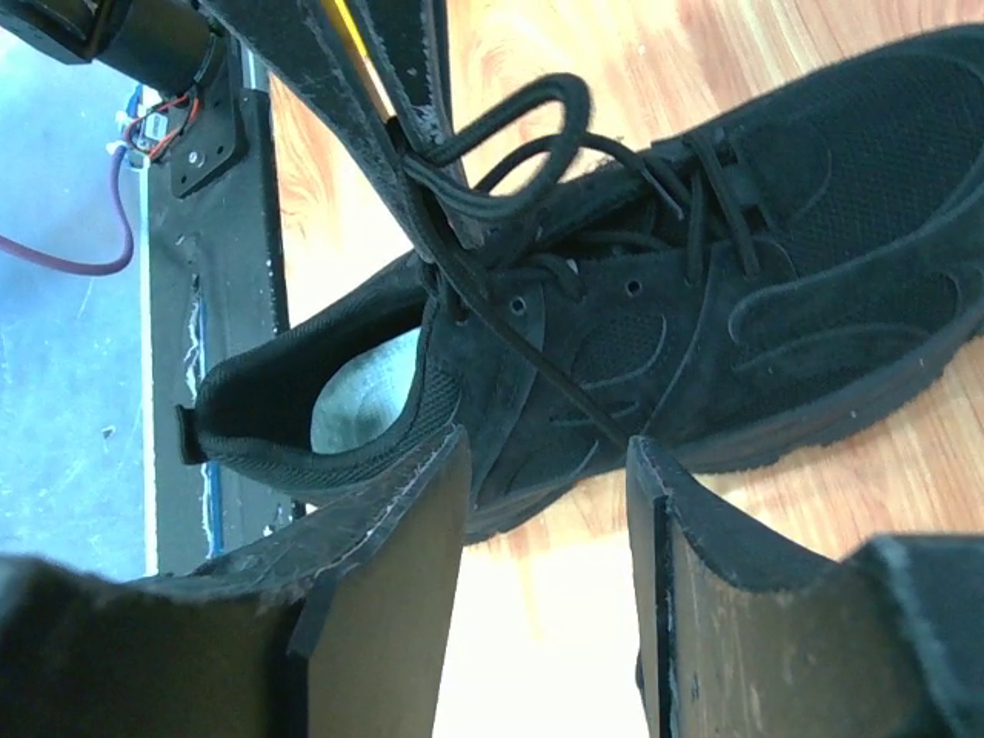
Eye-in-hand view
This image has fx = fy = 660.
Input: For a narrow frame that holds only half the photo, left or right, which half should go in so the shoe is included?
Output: right
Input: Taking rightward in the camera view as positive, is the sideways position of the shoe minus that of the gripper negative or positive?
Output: positive
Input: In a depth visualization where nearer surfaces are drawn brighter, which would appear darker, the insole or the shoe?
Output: the insole
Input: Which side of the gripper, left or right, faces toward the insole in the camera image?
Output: left
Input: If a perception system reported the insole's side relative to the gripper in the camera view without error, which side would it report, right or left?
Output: left
